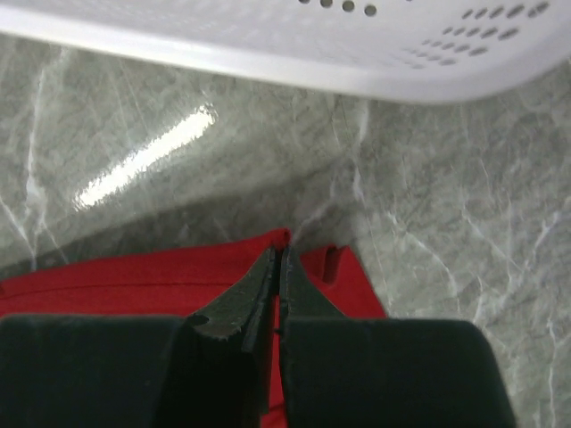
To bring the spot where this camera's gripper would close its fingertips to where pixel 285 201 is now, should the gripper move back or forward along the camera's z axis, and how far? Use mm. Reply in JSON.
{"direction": "forward", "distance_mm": 83}

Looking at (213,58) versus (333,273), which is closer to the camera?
(213,58)

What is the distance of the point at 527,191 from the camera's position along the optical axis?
223mm

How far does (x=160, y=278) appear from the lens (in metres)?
0.220

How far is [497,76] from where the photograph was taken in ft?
0.390

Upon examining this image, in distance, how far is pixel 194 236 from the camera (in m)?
0.244

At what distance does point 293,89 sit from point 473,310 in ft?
0.669

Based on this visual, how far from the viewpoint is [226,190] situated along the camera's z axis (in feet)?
0.756

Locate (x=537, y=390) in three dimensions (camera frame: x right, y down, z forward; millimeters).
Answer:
(201, 146, 285)

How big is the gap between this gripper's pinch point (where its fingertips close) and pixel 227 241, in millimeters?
103

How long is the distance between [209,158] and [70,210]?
0.107 m

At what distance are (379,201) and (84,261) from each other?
19.9 centimetres

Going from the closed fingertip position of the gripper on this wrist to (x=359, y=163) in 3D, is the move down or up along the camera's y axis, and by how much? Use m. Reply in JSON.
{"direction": "up", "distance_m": 0.049}

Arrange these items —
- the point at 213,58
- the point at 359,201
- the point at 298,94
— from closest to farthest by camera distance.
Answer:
1. the point at 213,58
2. the point at 298,94
3. the point at 359,201

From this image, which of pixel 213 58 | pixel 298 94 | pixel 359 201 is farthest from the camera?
pixel 359 201

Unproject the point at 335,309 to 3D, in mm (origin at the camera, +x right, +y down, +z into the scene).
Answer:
(10, 23, 81)

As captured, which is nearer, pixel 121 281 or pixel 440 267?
pixel 121 281

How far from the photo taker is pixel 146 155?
0.734 ft

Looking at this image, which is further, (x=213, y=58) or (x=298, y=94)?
(x=298, y=94)

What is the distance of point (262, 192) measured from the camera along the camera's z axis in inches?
9.06

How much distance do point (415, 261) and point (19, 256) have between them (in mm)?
287

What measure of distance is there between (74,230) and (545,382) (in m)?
0.382

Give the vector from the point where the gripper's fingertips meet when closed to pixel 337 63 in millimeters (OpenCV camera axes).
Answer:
(21, -71, -26)

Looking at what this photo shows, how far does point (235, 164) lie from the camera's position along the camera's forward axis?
0.224 meters

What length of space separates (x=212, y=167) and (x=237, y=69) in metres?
0.111

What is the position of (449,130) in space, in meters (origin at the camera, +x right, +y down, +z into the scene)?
(0.095, -0.049, 0.211)

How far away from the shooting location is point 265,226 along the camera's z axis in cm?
23.9
